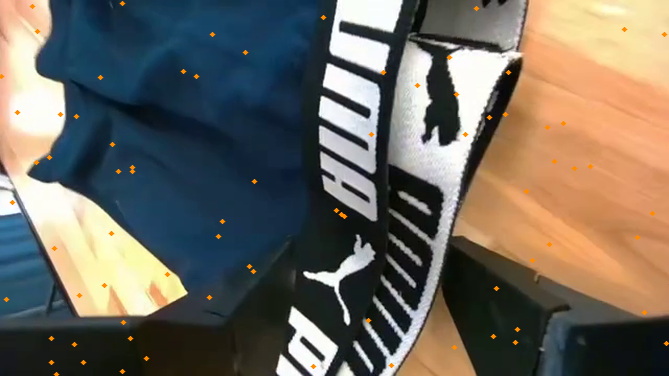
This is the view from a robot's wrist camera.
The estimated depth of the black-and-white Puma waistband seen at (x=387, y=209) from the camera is 92 mm.
